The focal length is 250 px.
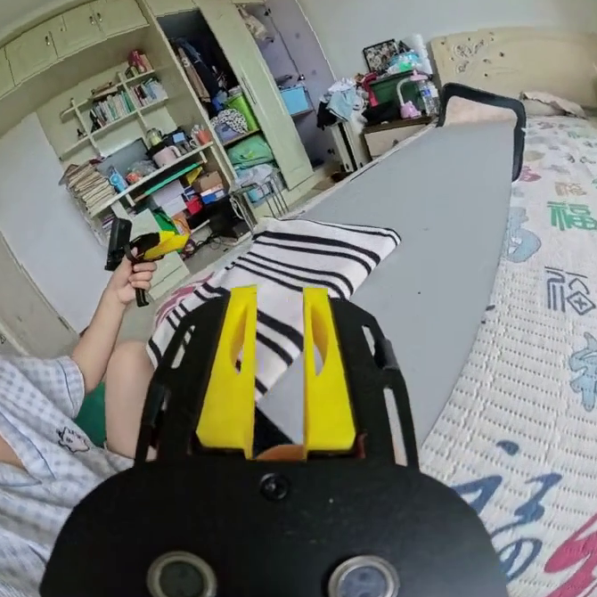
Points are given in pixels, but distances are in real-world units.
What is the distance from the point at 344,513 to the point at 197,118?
8.314 ft

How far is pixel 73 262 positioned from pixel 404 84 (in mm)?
3238

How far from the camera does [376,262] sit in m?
0.32

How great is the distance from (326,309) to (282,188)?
2612 millimetres

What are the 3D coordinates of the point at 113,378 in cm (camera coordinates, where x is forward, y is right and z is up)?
(42.3, -38.6, -17.1)

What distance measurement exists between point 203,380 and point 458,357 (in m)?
0.21

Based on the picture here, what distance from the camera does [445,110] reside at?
105.0 centimetres

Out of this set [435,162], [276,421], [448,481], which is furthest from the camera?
[435,162]

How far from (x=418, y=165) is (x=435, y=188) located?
0.23 meters

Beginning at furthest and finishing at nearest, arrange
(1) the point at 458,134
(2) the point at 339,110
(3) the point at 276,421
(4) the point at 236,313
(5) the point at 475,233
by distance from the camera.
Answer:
(2) the point at 339,110
(1) the point at 458,134
(5) the point at 475,233
(3) the point at 276,421
(4) the point at 236,313

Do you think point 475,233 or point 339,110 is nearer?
point 475,233

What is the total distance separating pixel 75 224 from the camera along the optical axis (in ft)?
5.65

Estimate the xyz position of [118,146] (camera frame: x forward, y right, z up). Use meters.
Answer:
(1.731, -1.698, 1.453)

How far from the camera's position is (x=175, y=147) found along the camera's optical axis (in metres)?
1.78

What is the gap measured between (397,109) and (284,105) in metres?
1.22

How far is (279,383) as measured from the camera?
0.25 meters

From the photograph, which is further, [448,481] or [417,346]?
[417,346]

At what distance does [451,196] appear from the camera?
1.366 feet

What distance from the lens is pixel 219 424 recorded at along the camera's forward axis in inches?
2.41

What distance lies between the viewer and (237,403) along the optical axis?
67 millimetres

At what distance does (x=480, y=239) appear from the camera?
0.30 m

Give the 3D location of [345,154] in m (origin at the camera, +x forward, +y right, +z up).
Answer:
(2.014, 0.436, 1.280)
